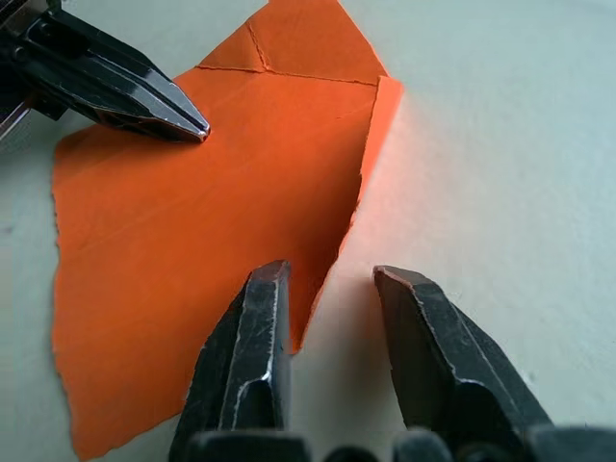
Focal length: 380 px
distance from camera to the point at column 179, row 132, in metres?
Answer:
0.148 metres
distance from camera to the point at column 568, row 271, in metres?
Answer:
0.099 metres
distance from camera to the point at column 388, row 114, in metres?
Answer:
0.131 metres
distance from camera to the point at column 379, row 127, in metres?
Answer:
0.128 metres
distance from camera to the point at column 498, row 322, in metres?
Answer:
0.097 metres
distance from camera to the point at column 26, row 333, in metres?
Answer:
0.130 metres
